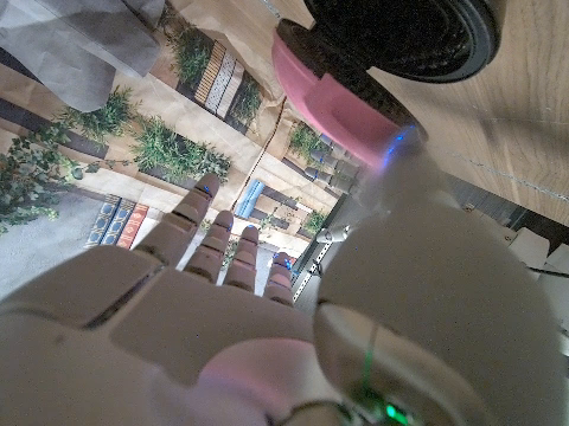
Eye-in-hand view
Input: What's the range from the camera to the spot at (14, 176) (cm)? Round it.
Output: around 44 centimeters
Input: Where along the depth axis is the spot at (208, 66), counting from the camera (cm)? Round it.
Output: around 57 centimeters
Input: In this photo, does the spot at (126, 152) lie less than 28 centimeters from the point the shot was taken from?
Output: no
Input: Tell me the distance from the viewpoint to the spot at (102, 168). Give it in cm. Round it.
Output: around 53 centimeters
Input: the depth at the spot at (519, 39) (cm)? Round it.
Output: around 19 centimeters
Input: Less than 30 centimeters from the camera: is that where the spot at (72, 19) is?
Output: no
Input: depth of the spot at (141, 83)
Give it in cm. Round it.
Output: around 50 centimeters
